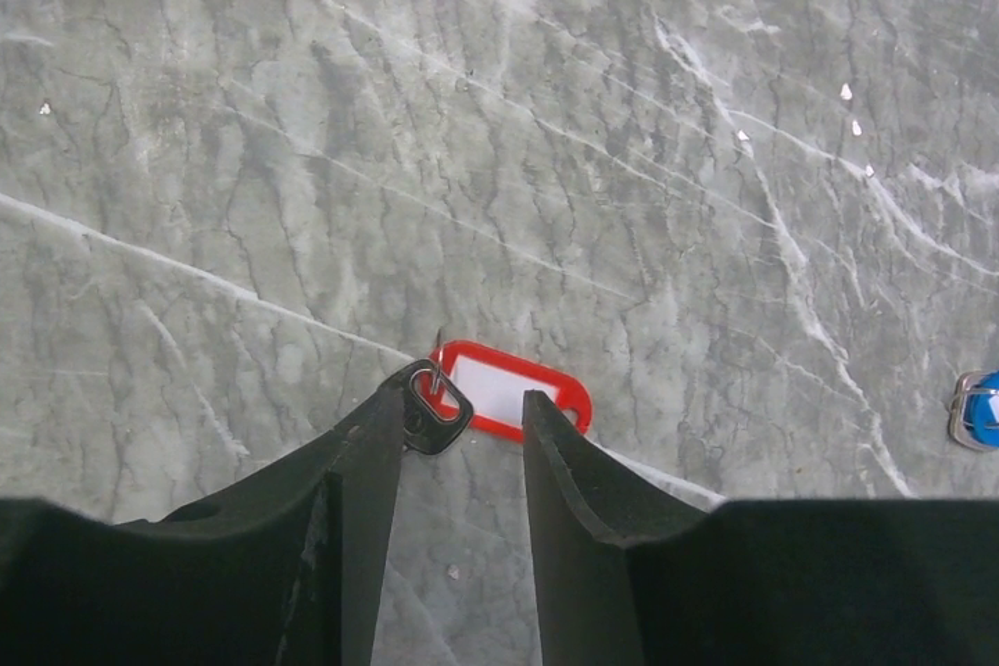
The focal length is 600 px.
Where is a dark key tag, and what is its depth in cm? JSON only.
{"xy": [432, 433], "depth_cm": 16.3}
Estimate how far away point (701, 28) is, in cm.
16.7
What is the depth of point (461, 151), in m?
0.160
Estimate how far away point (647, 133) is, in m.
0.167
